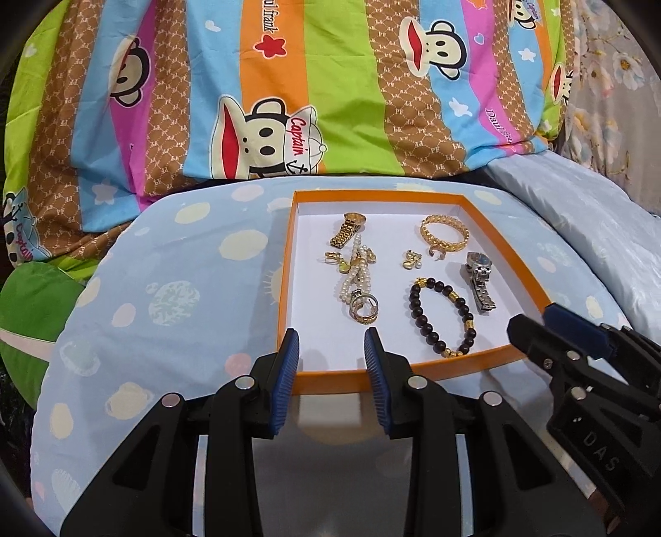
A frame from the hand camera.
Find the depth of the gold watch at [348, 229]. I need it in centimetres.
24.7
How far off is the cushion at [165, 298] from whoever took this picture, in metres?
0.189
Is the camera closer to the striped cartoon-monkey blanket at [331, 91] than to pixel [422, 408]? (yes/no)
No.
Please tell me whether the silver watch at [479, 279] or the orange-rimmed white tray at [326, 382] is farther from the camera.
silver watch
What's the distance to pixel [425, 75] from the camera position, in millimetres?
431
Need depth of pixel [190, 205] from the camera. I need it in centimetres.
31.3
